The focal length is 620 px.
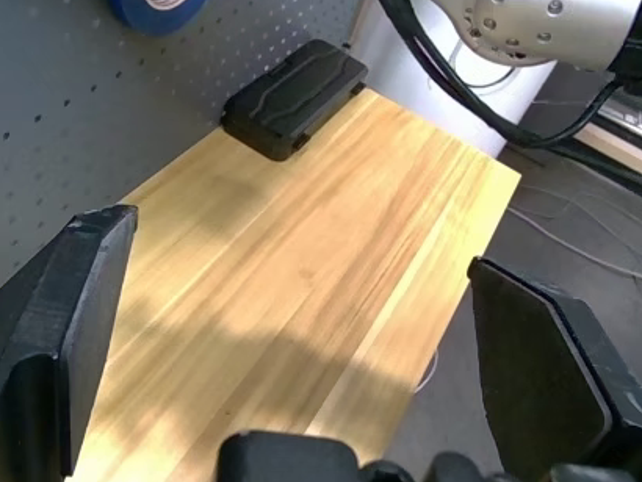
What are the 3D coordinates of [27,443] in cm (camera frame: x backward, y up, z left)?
(-7.9, -2.7, 3.9)

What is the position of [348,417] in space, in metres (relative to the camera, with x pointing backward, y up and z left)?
(-0.455, -0.127, -0.018)

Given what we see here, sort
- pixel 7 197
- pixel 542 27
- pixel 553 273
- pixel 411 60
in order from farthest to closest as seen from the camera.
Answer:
pixel 553 273, pixel 411 60, pixel 7 197, pixel 542 27

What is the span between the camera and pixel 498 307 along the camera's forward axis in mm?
120

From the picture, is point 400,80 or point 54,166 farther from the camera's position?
point 400,80

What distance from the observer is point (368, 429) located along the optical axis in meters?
0.452

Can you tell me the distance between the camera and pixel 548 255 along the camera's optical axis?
1727 mm

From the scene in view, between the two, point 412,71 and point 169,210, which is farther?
point 412,71

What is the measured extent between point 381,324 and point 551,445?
42.4 centimetres

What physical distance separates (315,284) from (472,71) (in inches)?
24.39

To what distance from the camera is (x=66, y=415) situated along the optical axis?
81 mm

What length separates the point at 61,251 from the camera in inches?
3.70

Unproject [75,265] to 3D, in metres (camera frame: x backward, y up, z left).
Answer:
(-0.091, -0.004, 0.037)

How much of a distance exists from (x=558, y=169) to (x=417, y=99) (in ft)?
3.652

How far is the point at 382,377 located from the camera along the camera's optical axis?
0.486 metres

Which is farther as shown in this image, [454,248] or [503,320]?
[454,248]

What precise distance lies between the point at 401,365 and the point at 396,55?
65.9 centimetres

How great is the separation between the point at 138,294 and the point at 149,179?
0.117 meters

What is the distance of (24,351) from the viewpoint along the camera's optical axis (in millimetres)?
75

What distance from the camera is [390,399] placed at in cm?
47.5

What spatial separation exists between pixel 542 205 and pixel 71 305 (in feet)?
6.252

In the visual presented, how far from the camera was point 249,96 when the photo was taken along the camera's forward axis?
62.1 cm

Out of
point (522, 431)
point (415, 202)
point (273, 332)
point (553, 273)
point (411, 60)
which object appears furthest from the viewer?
point (553, 273)
